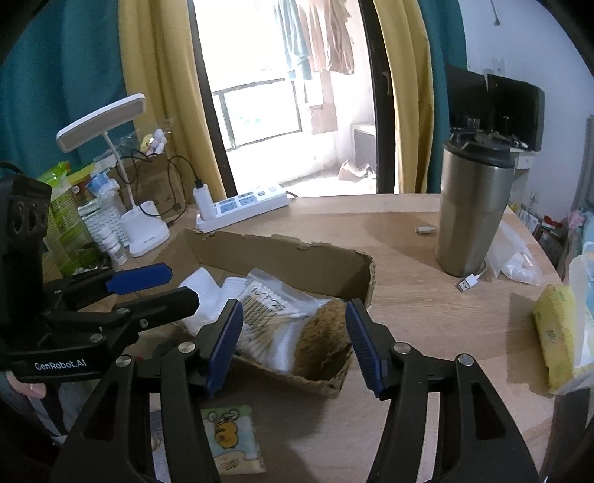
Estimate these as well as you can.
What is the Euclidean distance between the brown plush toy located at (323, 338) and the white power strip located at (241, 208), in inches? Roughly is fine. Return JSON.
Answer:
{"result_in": 13}
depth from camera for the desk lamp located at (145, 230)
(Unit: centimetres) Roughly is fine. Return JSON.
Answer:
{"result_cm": 43}
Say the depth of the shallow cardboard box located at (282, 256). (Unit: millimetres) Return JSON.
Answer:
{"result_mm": 253}
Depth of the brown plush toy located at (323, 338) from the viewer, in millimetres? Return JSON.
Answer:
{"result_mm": 156}
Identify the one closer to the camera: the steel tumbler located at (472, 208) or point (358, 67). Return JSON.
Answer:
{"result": "steel tumbler located at (472, 208)"}
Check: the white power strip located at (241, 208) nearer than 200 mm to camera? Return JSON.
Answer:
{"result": false}
